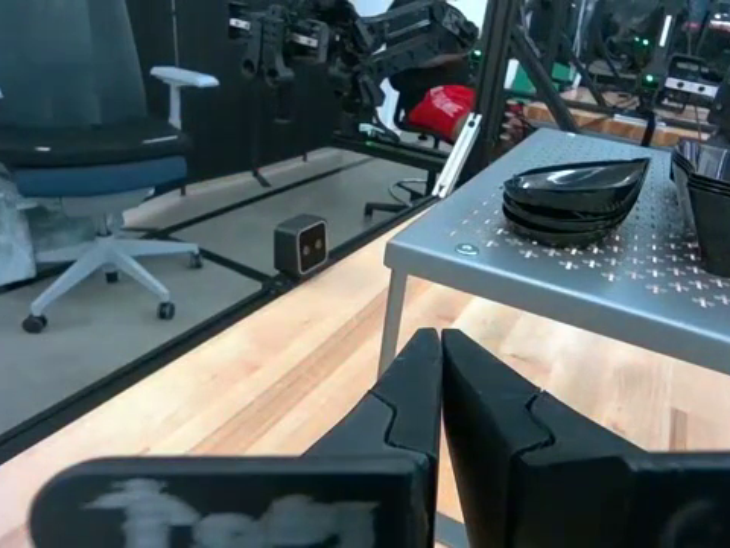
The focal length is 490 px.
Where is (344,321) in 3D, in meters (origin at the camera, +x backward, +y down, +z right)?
(-0.412, 0.039, -0.016)

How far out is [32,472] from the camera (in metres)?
0.265

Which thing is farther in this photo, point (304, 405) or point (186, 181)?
point (186, 181)

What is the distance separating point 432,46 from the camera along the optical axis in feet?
2.726

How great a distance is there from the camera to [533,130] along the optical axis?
1.729m

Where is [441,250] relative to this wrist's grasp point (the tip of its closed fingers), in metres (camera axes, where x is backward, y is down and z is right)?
(-0.081, -0.027, 0.011)

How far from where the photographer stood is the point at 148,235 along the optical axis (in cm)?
245.4

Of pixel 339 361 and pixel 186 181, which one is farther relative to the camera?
pixel 186 181

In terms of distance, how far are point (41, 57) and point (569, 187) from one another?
1913 millimetres

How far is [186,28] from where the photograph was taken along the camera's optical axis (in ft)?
8.531

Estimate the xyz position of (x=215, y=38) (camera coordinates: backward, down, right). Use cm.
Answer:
(-277.5, -129.6, -82.0)

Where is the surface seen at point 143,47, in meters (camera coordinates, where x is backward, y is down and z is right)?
(-2.384, -1.060, -1.033)

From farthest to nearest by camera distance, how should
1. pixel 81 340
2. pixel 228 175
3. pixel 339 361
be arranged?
pixel 228 175, pixel 81 340, pixel 339 361

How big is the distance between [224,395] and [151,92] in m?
2.038

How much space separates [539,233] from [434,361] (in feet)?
0.424

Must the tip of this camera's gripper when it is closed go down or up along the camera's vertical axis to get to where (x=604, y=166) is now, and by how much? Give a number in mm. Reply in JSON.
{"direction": "up", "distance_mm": 67}

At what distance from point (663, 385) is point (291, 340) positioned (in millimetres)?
287

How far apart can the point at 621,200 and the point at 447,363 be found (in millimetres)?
156

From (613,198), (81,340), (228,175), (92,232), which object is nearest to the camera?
(613,198)

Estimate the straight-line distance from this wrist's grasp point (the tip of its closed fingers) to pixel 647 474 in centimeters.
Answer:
7.5

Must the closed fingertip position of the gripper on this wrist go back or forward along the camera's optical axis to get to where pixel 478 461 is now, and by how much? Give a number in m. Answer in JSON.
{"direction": "back", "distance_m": 0.033}

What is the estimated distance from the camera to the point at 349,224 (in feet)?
9.137

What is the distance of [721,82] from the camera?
44.0cm

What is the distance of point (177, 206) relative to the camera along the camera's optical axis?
279.8 cm

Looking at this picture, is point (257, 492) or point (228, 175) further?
point (228, 175)

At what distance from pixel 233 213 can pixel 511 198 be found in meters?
2.716

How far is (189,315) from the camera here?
1.863m
